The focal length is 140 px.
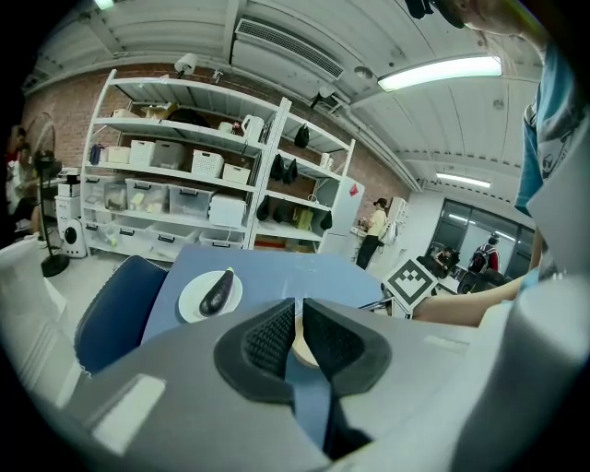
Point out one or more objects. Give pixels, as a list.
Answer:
- blue chair [114,313]

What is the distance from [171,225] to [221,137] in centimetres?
96.3

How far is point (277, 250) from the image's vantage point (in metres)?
2.11

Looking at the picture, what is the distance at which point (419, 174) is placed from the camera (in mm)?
3084

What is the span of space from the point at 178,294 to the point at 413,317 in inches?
17.04

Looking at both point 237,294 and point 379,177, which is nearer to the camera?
point 237,294

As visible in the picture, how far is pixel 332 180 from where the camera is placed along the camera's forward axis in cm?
183.9

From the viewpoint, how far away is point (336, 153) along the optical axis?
7.278 ft

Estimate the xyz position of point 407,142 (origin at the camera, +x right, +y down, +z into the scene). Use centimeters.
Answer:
(226.1, -185.0, 210.1)

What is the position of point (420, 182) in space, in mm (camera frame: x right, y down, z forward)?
(3816, -1540, 3338)

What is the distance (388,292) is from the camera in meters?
0.19

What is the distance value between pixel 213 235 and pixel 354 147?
276.4 cm

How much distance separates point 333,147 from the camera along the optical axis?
174.5 centimetres

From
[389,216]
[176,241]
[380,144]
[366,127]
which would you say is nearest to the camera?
[176,241]

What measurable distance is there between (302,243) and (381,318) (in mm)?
2217

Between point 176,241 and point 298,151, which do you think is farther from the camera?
point 298,151

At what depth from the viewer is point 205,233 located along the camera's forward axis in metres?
1.27

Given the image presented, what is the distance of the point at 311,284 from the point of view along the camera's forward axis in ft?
1.44
